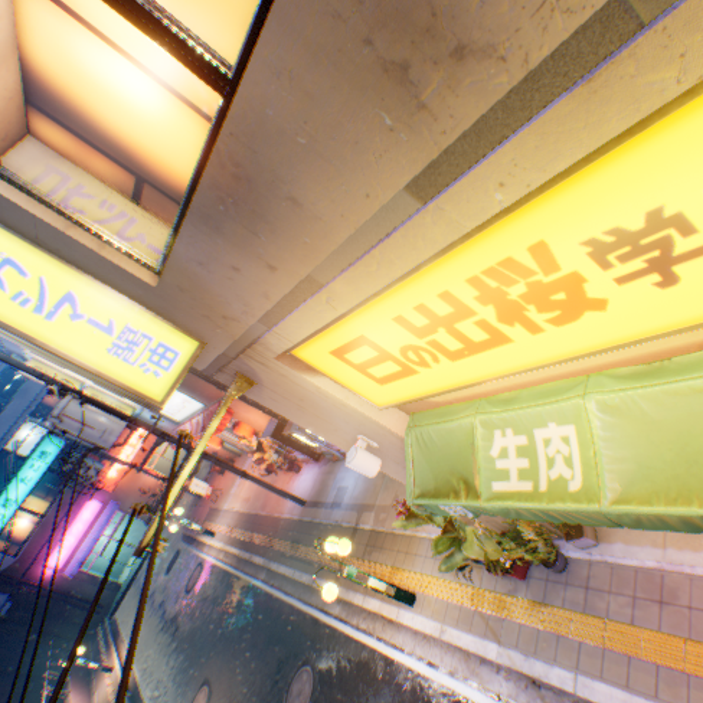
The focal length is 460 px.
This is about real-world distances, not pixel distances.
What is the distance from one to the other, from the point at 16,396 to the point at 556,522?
129 ft

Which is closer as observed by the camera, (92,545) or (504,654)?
(504,654)

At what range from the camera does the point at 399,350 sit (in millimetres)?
4238

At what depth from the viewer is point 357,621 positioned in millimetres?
10590

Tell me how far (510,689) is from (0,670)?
33.9 meters

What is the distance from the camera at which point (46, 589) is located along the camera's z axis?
108ft

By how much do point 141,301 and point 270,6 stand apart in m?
3.90

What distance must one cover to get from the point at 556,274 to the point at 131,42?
317 cm

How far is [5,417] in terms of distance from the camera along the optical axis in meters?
33.9

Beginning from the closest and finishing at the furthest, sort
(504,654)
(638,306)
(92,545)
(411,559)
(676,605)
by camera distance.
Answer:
(638,306) → (676,605) → (504,654) → (411,559) → (92,545)

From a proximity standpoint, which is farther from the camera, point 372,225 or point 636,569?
point 636,569

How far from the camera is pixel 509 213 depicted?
246 cm

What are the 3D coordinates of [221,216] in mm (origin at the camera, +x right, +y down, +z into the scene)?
(-908, -961, 3352)

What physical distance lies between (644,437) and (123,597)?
38.1 metres

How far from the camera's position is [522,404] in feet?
13.6

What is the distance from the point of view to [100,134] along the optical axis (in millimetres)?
4138

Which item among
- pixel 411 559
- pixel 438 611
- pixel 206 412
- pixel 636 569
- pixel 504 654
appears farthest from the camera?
pixel 206 412

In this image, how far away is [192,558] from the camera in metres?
24.7

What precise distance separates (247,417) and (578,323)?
56.4 feet

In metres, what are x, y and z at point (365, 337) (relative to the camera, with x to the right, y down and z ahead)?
(0.14, -0.13, 4.29)

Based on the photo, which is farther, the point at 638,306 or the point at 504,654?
the point at 504,654

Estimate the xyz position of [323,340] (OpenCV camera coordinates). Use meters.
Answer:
(-0.26, -0.12, 4.67)

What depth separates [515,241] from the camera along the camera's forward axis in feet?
8.54
